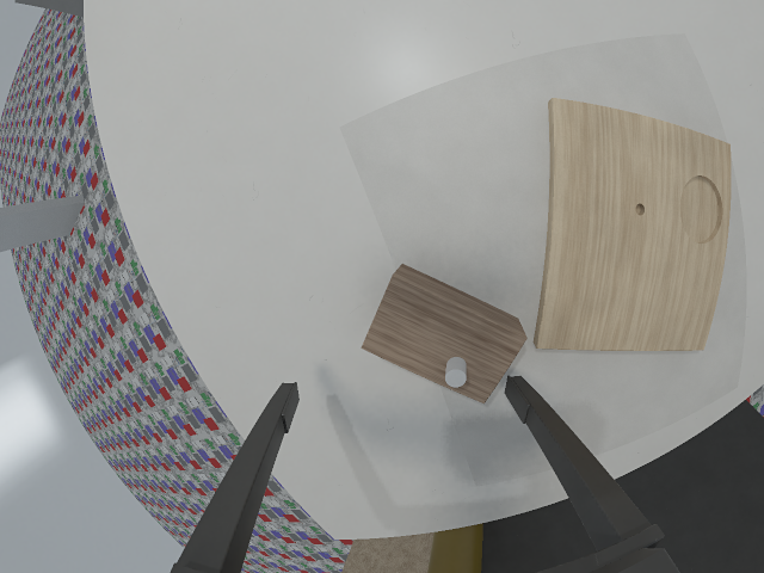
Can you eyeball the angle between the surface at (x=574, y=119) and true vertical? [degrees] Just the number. 90
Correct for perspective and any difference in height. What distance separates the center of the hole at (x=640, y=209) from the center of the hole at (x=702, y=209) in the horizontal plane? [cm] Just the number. 4.8
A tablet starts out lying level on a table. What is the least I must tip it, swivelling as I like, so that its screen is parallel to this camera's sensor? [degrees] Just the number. 20
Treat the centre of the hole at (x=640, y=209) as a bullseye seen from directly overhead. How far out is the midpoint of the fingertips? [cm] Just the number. 15.2
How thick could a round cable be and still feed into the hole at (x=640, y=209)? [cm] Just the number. 0.6
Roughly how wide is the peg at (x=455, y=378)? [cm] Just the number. 1.0
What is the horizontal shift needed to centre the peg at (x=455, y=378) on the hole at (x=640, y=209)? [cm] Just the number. 12.3
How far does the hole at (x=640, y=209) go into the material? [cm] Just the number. 0.5
